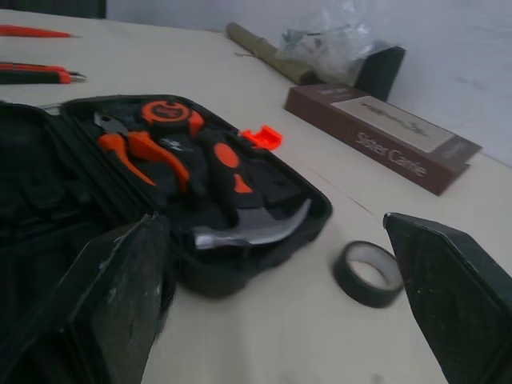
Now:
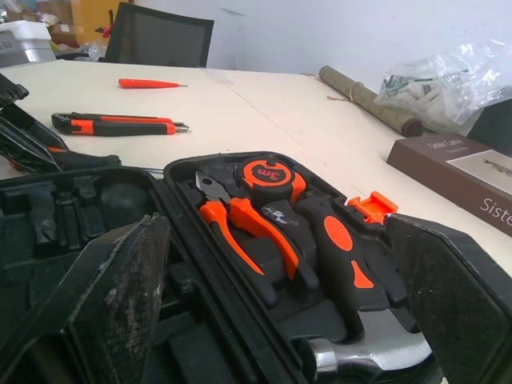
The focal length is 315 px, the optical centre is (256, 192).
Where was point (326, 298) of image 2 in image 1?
[212, 203]
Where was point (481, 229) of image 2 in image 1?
[354, 156]
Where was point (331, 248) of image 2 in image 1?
[219, 166]
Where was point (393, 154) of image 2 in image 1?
[288, 101]
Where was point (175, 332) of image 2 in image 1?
[76, 233]
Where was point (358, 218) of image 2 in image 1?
[247, 146]
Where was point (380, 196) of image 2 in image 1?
[269, 129]
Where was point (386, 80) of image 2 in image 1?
[285, 34]
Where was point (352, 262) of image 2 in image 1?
[235, 174]
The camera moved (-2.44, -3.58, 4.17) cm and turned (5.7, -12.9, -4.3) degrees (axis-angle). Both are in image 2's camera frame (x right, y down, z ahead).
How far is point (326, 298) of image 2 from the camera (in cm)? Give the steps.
Match in image 1: (212, 203)
Lens distortion: small
Corrected for the turn = (212, 203) rotated by (-5.7, 12.9, 4.3) degrees = (281, 234)
Disparity in y = 234 - 298 = -64 px
Pixels from centre = 234 - 192 = 42 px
Depth = (focal length * move down - pixels from centre * move ahead) / disparity = (315 * (-3.58) - 42 * 4.17) / (-64) = (-1127.7 - 175.14) / (-64) = -1302.84 / (-64) = 20.4 cm
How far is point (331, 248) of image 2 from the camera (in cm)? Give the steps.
Match in image 1: (219, 166)
Lens distortion: small
Corrected for the turn = (219, 166) rotated by (-5.7, 12.9, 4.3) degrees = (291, 197)
Disparity in y = 197 - 248 = -51 px
Pixels from centre = 197 - 192 = 5 px
Depth = (focal length * move down - pixels from centre * move ahead) / disparity = (315 * (-3.58) - 5 * 4.17) / (-51) = (-1127.7 - 20.85) / (-51) = -1148.55 / (-51) = 22.5 cm
